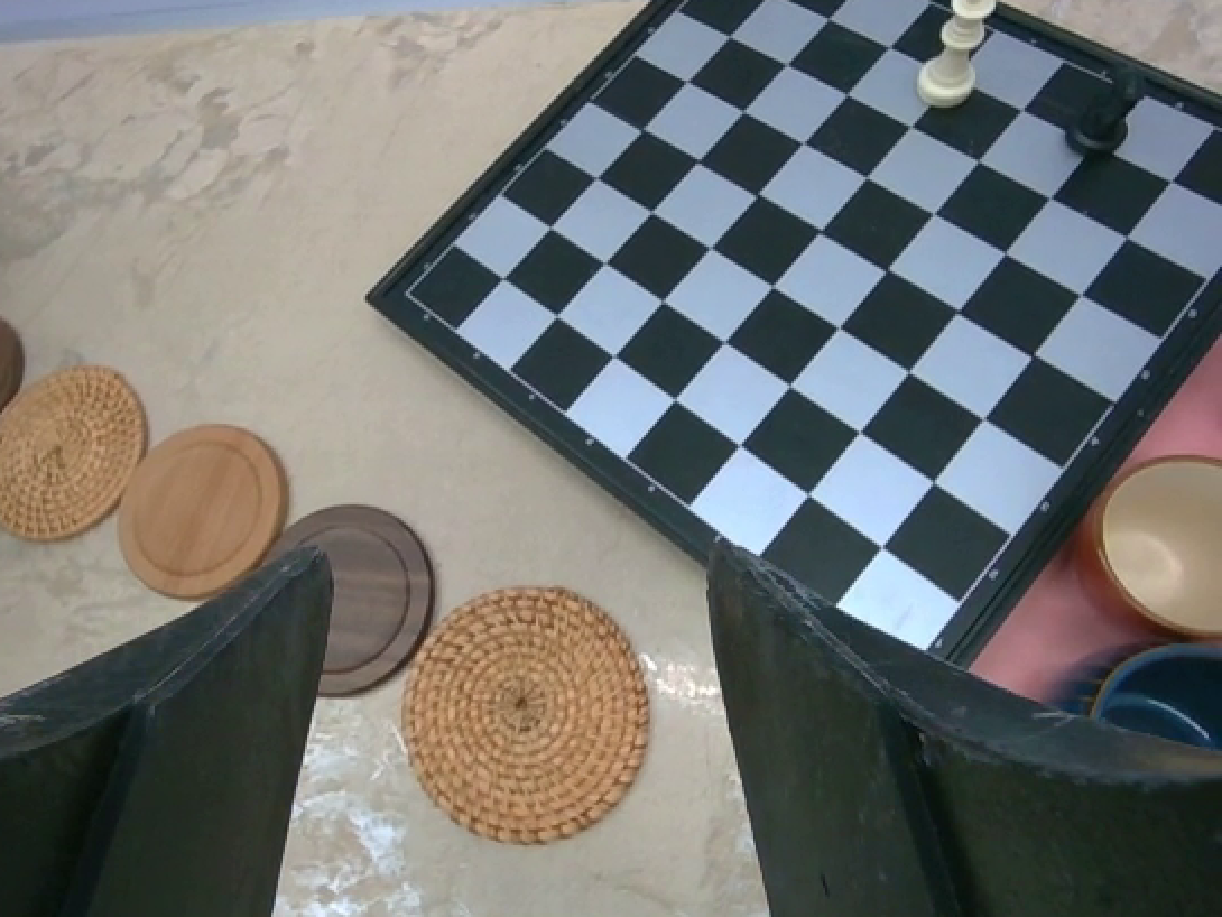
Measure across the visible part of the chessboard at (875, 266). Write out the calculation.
Real size ≈ 31.4 cm
Opposite edges: (600, 57), (1123, 455)
Size in pixels = √((1123 − 600)² + (455 − 57)²) = 657 px
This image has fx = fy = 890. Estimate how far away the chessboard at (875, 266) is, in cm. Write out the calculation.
Depth = focal length × real size / size in pixels = 890 × 31.4 / 657 = 42.5 cm
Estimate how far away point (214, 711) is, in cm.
9.5
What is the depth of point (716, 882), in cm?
34.5
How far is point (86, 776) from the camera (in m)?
0.068
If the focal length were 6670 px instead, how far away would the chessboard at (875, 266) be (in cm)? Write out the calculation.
Depth = focal length × real size / size in pixels = 6670 × 31.4 / 657 = 318.8 cm
